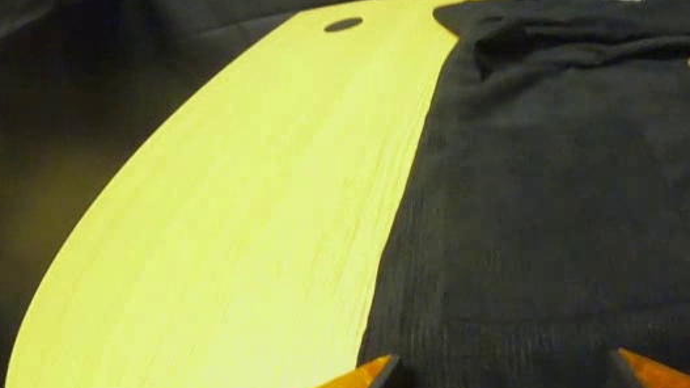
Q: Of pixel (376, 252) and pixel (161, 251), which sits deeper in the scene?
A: pixel (161, 251)
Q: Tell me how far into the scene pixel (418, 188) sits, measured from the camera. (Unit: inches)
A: 8.7 inches
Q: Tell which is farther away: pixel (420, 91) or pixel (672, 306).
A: pixel (420, 91)
